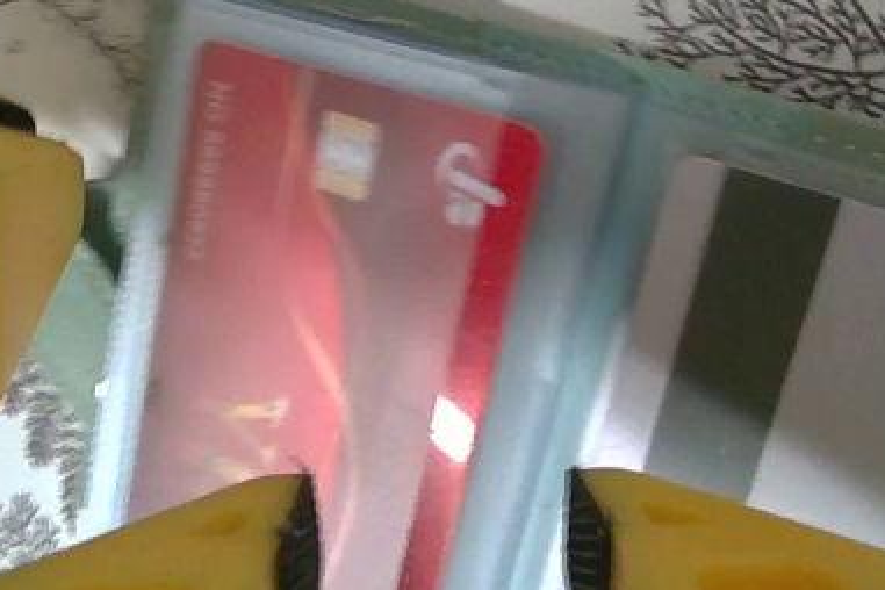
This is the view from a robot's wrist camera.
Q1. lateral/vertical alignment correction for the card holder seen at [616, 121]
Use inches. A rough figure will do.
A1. Relative to where the gripper currently aims, the card holder lies 1 inch right and 1 inch up.

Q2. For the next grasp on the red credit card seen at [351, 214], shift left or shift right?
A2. To bring the tool in line with the red credit card, nudge it left.

